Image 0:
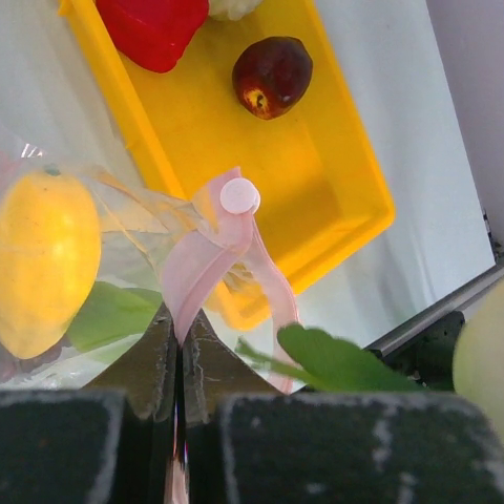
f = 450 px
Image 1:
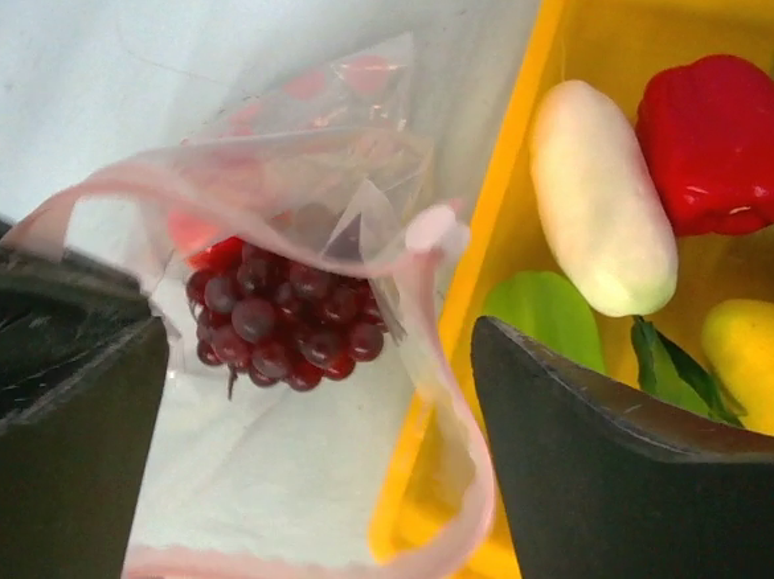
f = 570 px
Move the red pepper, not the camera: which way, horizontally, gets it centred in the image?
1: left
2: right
1
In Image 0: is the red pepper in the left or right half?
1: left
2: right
1
